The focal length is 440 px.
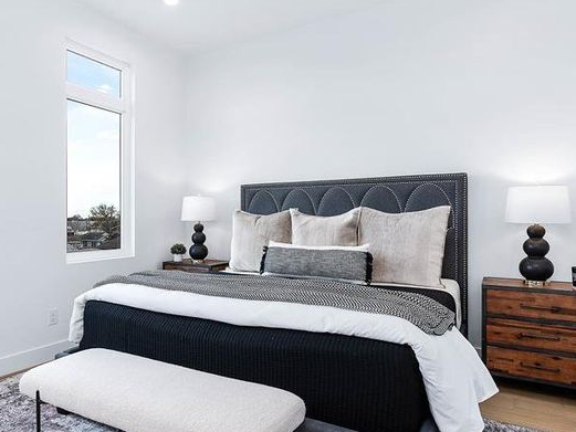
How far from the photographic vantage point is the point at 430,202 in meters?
3.68

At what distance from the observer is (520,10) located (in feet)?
11.8

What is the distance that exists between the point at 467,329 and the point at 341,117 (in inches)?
81.8

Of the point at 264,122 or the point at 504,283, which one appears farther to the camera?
the point at 264,122

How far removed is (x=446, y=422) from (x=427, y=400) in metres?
0.09

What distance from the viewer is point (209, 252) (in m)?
4.79

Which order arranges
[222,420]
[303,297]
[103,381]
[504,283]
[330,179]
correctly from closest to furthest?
1. [222,420]
2. [103,381]
3. [303,297]
4. [504,283]
5. [330,179]

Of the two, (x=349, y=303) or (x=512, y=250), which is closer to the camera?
(x=349, y=303)

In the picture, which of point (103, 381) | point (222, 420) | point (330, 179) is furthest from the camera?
point (330, 179)

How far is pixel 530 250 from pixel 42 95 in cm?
378

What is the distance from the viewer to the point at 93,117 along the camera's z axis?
3963 mm

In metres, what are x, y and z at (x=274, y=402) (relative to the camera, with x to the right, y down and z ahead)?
(-0.05, 0.66, 1.56)

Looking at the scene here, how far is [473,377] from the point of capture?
6.42 feet

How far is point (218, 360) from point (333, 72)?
310 cm

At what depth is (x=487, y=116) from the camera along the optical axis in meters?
3.68

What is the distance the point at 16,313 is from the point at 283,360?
7.85 feet

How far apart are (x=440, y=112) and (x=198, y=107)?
2.53 m

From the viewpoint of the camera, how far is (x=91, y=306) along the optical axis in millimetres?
2423

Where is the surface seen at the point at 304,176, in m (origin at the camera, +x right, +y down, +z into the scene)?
(0.14, -0.38, 4.32)

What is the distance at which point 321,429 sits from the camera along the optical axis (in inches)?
65.4

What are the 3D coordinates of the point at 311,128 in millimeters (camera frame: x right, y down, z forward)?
(197, -830, 4306)

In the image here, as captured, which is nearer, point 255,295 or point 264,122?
point 255,295

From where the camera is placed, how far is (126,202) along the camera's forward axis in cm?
424
